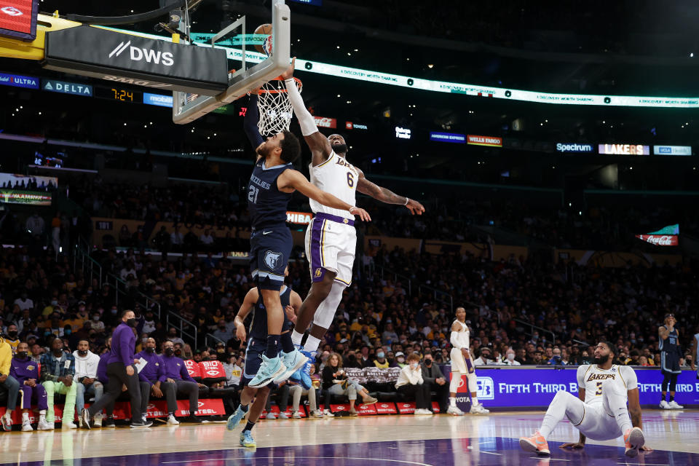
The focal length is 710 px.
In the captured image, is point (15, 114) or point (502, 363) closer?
point (502, 363)

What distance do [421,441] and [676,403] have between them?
1210 centimetres

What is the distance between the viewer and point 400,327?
21.4 metres

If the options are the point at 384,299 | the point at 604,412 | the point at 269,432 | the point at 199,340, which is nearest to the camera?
the point at 604,412

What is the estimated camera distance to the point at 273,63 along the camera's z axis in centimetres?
731

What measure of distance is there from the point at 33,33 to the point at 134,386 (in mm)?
6720

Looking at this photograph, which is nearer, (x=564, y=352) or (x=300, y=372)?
(x=300, y=372)

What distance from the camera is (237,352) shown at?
15.6 m

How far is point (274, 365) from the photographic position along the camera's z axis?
22.0 feet

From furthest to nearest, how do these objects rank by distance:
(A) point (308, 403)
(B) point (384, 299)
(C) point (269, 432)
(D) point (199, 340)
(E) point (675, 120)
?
(E) point (675, 120)
(B) point (384, 299)
(D) point (199, 340)
(A) point (308, 403)
(C) point (269, 432)

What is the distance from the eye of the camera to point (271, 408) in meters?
14.6

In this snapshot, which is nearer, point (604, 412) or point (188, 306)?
point (604, 412)

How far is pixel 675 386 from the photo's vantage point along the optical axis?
17.6m

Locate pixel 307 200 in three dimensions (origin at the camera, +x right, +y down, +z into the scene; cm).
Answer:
(-191, -148, 3231)

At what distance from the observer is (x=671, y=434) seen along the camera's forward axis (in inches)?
399

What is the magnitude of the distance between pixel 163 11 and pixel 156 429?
21.8 ft

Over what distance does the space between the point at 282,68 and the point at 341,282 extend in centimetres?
231

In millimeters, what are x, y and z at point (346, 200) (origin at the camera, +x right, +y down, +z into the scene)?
(-27, -348, 7598)

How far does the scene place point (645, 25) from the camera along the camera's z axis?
44062 millimetres

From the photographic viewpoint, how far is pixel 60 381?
12.5 metres

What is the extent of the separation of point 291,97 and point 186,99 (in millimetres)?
2392

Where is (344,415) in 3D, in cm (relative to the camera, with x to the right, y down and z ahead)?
(-12, 395, 1531)

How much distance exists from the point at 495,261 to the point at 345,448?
25.5m
